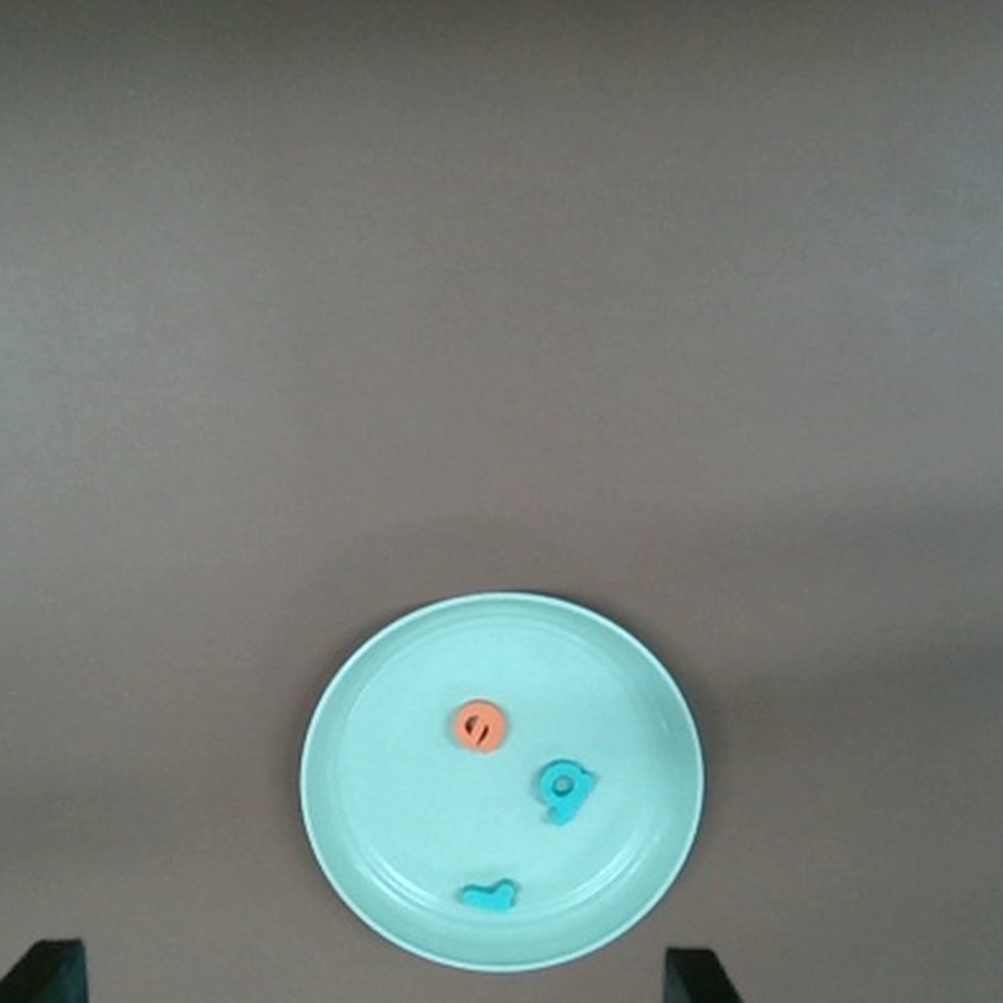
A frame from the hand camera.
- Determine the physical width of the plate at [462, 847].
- around 19.8cm
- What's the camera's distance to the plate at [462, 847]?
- around 51.2cm
